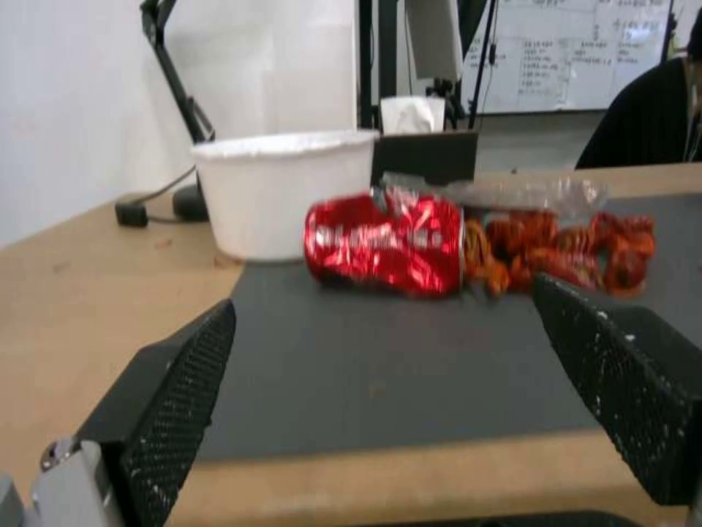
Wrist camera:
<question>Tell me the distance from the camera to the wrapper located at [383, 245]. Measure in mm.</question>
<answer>315 millimeters</answer>
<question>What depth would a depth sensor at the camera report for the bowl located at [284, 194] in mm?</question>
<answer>354 millimeters</answer>
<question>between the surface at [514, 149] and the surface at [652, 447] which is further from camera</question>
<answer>the surface at [514, 149]</answer>
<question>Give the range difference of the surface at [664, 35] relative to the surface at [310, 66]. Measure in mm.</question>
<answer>1668 millimeters</answer>
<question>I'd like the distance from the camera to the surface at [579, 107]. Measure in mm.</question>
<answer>2485 millimeters</answer>
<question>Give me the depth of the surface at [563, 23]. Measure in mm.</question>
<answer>2354 millimeters</answer>
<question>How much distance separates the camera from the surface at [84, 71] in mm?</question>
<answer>697 millimeters</answer>
